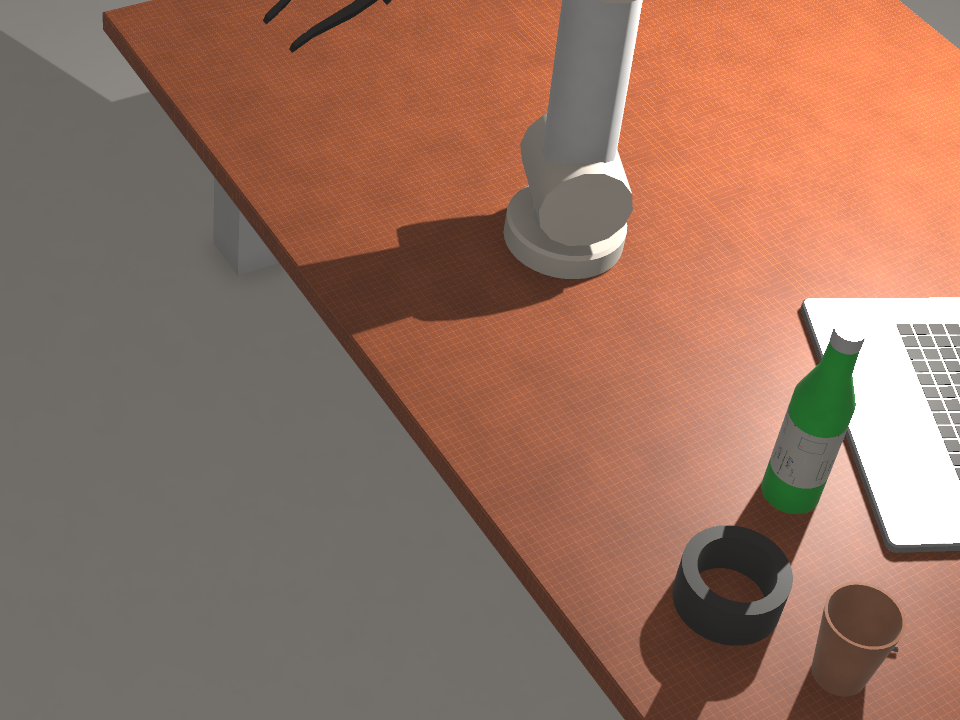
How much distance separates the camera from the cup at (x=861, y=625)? 1.63 metres, roughly.
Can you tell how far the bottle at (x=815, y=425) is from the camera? Around 1.69 metres.
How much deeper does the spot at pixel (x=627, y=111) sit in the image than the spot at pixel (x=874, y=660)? Roughly 0.63 metres farther from the camera.
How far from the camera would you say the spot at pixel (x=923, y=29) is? It's 2.41 metres away.
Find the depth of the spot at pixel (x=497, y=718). Maybe 2.59 metres.
